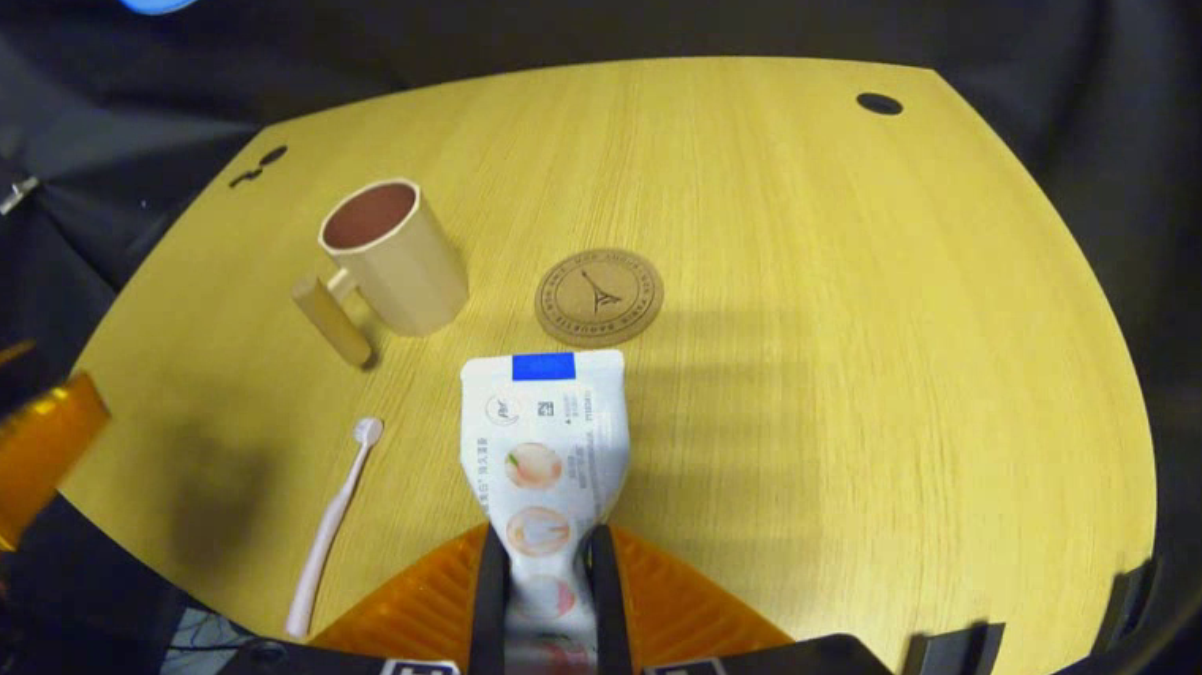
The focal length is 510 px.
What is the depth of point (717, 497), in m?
0.240
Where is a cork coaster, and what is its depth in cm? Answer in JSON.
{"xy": [601, 288], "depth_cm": 35.6}
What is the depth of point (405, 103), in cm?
70.5
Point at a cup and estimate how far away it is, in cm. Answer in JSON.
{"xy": [385, 241], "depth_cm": 30.0}
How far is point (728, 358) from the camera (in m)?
0.296
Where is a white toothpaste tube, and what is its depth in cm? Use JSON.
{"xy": [546, 399], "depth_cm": 13.1}
